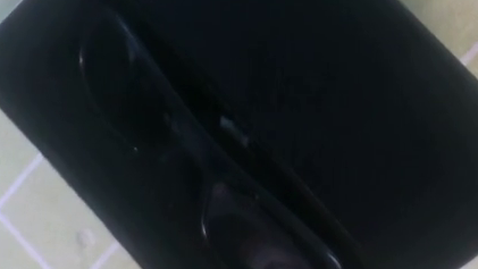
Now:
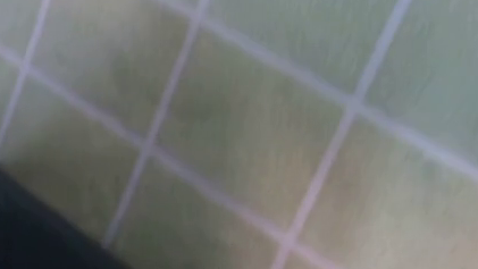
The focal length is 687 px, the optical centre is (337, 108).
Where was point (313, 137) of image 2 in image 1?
[473, 27]
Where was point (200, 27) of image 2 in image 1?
out of view
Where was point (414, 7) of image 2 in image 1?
out of view
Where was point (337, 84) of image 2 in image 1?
out of view
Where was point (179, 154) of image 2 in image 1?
hidden
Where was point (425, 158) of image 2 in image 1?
out of view
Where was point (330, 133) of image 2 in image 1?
out of view
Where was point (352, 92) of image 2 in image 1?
out of view
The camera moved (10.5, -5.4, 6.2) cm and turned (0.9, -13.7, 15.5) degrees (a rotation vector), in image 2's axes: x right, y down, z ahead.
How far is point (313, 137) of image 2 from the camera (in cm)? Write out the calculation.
Same point in image 1: (473, 27)
Lens distortion: small
Corrected for the turn = (473, 27) rotated by (-0.9, 13.7, -15.5) degrees = (625, -27)
Shift in x = 625 − 313 = 312 px
Pixels from centre = 625 − 337 = 288 px
Depth = (focal length × move right − pixels from centre × move ahead) / shift = (687 × 10.5 − 288 × 6.2) / 312 = (7213.5 − 1785.6) / 312 = 5427.9 / 312 = 17.4 cm
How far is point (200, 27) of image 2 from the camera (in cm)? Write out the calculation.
Same point in image 1: out of view, so can't triangulate
Depth by eye ≈ 18.5 cm
